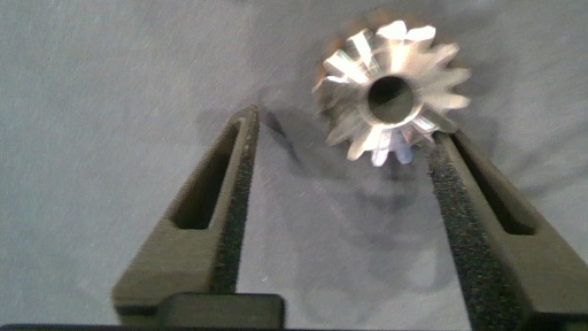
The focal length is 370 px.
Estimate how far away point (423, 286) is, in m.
0.172
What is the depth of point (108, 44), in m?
0.122
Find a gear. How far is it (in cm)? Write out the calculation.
Location: (386, 98)
Edge pixels: (324, 113), (468, 71)
Size in the image = √((468 − 324)² + (113 − 71)²) = 150 px
Actual size ≈ 4.5 cm
Depth = focal length × actual size / size in the image = 370 × 4.5 / 150 = 11.1 cm
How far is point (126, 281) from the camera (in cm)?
6.6
